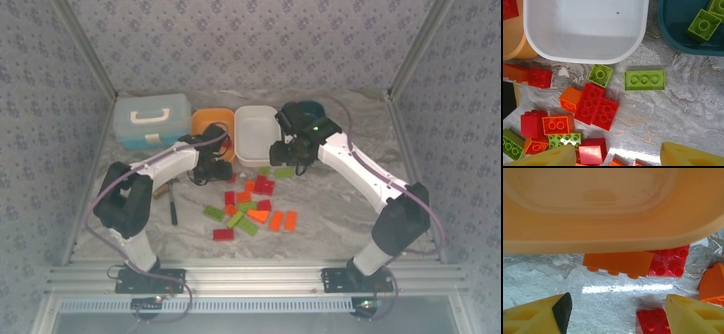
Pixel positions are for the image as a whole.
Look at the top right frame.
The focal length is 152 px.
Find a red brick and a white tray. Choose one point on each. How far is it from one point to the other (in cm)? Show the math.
Red brick: pixel (503, 9), depth ≈ 25.7 cm
White tray: pixel (584, 54), depth ≈ 25.8 cm
Difference in the image plane ≈ 15.9 cm
Depth difference = 25.8 - 25.7 = 0.1 cm
Straight-line distance = √(difference in the image plane² + depth difference²) = √(15.9² + 0.1²) = 15.9 cm
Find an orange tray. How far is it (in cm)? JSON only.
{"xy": [506, 42], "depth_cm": 28.4}
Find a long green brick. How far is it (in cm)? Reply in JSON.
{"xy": [644, 80], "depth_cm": 24.2}
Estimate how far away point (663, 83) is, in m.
0.237
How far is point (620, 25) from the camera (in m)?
0.246
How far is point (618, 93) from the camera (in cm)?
26.0
